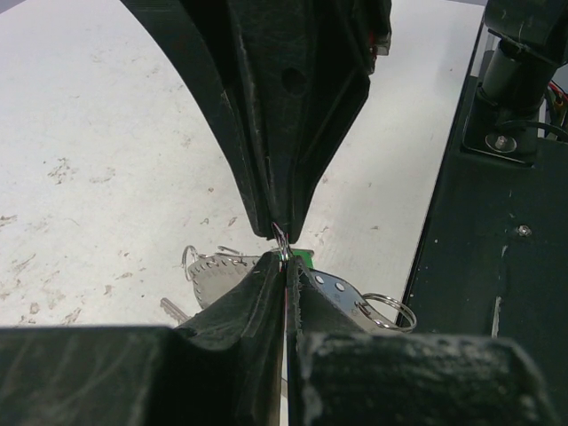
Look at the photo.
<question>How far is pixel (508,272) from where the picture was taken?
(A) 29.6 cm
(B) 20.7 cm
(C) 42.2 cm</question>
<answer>A</answer>
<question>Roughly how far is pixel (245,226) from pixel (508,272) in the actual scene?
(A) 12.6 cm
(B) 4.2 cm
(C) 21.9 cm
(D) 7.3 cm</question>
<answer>C</answer>
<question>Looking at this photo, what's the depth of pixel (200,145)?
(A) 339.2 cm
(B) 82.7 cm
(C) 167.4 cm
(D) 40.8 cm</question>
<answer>D</answer>
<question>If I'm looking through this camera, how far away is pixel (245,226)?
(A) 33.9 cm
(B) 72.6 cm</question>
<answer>A</answer>
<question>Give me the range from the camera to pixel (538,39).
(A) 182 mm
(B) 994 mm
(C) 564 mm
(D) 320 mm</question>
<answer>D</answer>
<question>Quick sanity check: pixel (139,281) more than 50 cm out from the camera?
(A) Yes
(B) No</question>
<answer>B</answer>
